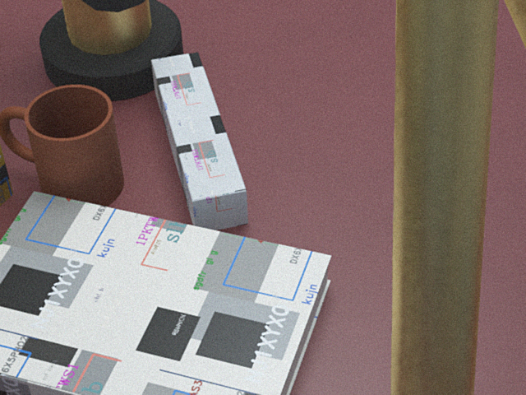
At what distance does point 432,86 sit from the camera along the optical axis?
441 mm

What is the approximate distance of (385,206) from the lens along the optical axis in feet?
2.772

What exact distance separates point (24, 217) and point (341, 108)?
11.80 inches

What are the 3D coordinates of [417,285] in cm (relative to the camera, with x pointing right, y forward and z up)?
(7.2, 49.2, -4.1)

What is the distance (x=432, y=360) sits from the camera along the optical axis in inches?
20.08

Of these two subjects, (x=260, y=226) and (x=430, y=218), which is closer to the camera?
(x=430, y=218)

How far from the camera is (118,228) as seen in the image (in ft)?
2.610

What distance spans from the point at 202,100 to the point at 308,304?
0.763ft

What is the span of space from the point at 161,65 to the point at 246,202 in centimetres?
17.8

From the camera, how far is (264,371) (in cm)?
69.7

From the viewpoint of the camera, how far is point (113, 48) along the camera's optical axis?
93.9cm

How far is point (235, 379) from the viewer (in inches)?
27.29

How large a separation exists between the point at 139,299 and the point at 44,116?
0.629ft

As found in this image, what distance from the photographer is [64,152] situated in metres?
0.801

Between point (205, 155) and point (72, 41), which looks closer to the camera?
point (205, 155)

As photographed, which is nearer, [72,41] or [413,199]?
[413,199]

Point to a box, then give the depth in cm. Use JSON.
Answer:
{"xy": [200, 143], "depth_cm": 84.8}

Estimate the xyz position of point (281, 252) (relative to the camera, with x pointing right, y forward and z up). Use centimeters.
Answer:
(1.4, 77.4, -4.0)
